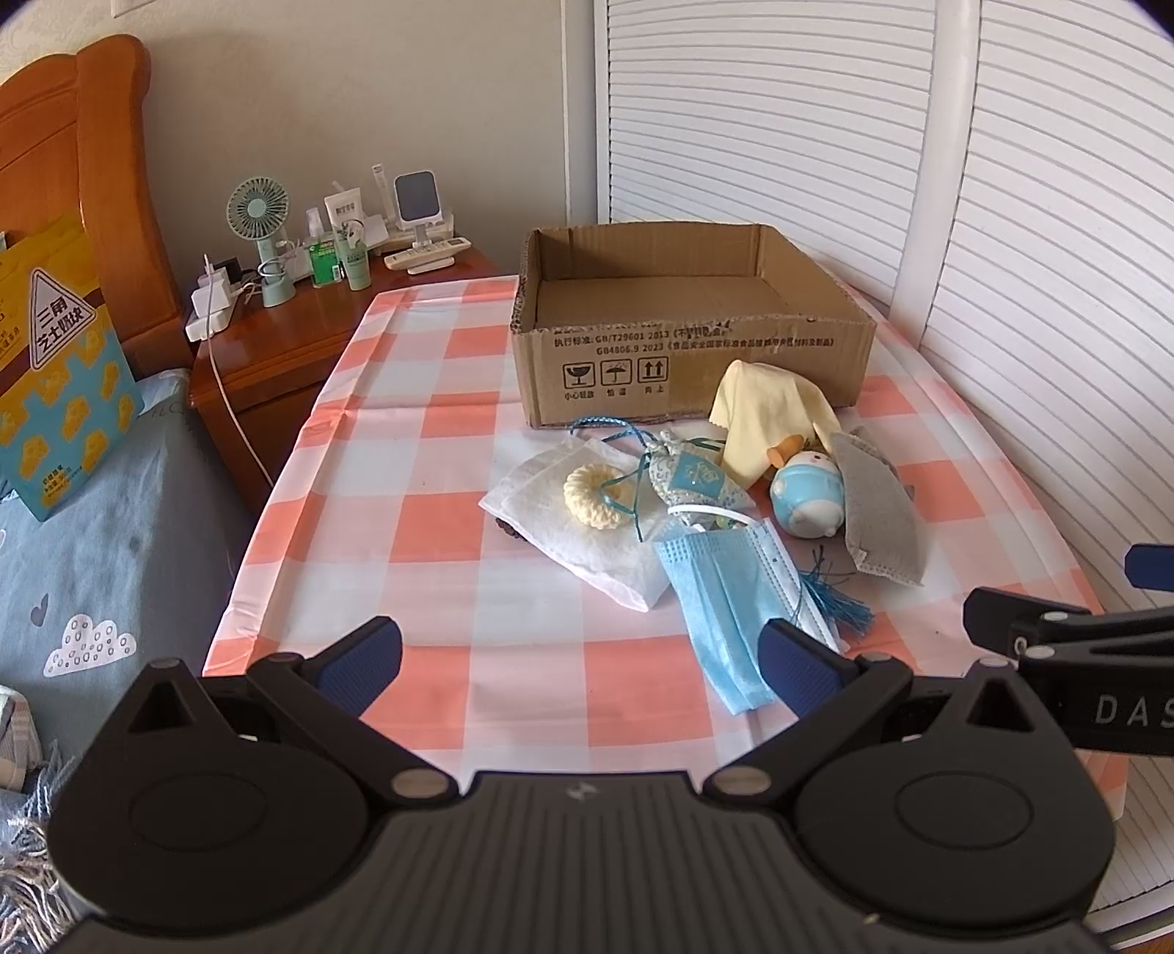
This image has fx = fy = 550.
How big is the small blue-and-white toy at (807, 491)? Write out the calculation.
Physical size ≈ 5.0 cm
Edge pixels: (807, 450), (807, 539)
Apparent size = 539 - 450 = 89 px
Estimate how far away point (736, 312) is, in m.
0.48
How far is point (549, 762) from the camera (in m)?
0.22
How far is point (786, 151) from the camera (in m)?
0.59
